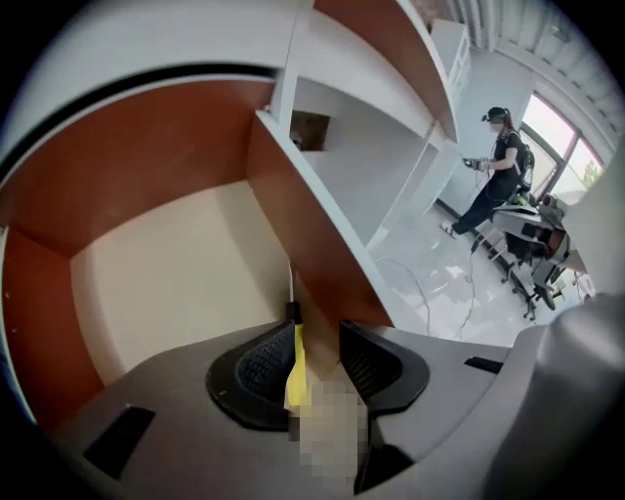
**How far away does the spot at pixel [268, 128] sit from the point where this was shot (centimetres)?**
10.6 cm

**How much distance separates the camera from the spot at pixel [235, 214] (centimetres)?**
16.5 cm

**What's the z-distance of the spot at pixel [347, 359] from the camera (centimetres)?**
8.8 cm

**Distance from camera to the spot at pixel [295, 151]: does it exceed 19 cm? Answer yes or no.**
no

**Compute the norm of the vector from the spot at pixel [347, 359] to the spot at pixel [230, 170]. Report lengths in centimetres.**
23.2 cm

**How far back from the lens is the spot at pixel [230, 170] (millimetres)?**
159 mm

